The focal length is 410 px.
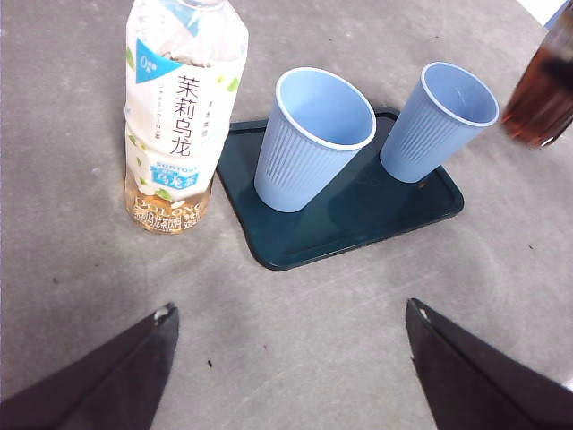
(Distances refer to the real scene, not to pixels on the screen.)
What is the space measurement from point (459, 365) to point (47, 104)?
1.279 feet

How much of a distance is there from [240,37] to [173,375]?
0.720 feet

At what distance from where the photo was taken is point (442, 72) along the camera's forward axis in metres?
0.405

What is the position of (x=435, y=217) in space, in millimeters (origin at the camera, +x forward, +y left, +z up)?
(434, -151, -2)

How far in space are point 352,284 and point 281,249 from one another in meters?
0.072

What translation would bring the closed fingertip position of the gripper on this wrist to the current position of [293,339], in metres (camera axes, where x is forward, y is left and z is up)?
(0.195, 0.001, -0.068)

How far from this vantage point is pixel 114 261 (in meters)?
0.305

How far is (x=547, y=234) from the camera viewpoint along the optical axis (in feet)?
1.621

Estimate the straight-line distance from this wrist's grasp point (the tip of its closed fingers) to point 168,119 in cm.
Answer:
14.9

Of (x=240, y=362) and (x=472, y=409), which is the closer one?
(x=472, y=409)

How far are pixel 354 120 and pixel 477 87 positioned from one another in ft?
0.516

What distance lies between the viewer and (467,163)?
51.6cm

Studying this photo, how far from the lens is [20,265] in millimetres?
283

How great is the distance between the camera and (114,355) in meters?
0.090

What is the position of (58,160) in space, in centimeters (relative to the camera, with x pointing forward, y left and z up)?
(33.3, 19.1, 4.5)

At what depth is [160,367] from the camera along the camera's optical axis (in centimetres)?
10.9

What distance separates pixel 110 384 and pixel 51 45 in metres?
0.415

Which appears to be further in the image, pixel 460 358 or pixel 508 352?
pixel 508 352

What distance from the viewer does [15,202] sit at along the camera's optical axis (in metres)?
0.304

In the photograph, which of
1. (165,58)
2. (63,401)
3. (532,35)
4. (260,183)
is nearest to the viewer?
(63,401)

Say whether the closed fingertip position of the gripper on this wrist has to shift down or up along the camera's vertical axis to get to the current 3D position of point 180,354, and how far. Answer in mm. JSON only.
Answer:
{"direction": "down", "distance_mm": 68}

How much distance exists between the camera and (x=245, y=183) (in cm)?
37.7

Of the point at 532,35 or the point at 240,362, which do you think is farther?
the point at 532,35

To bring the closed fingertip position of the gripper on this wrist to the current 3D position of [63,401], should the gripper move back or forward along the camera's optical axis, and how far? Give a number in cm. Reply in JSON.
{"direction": "back", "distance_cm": 5.0}

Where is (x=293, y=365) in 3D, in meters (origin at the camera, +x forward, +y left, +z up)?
(0.308, 0.000, -0.113)

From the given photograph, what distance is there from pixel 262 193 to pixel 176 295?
0.379ft

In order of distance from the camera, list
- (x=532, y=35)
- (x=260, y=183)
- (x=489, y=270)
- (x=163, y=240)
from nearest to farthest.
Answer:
(x=163, y=240), (x=260, y=183), (x=489, y=270), (x=532, y=35)
